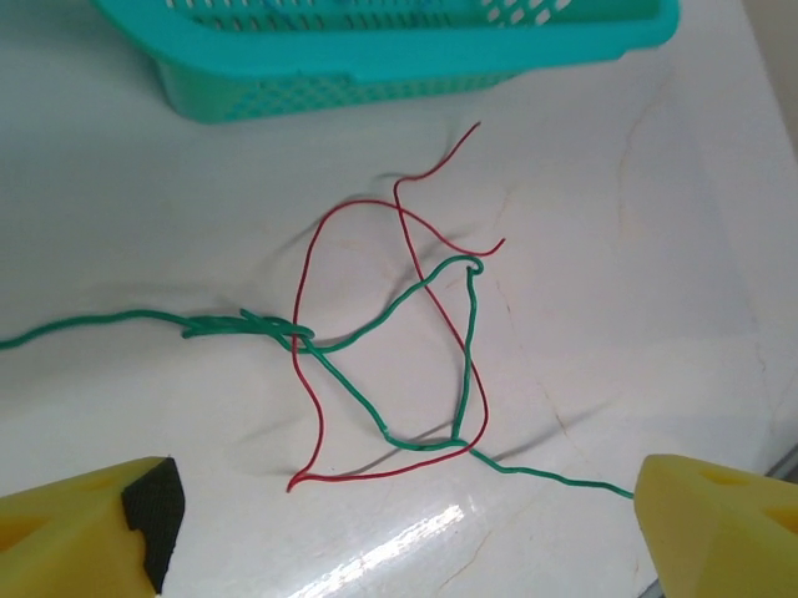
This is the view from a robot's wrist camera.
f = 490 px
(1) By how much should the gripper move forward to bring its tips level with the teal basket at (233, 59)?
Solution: Roughly 70 mm.
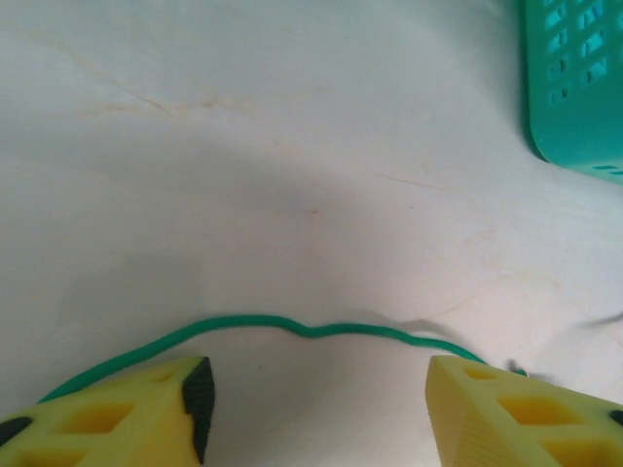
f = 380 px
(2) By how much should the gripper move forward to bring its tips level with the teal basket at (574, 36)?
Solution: Roughly 79 mm.
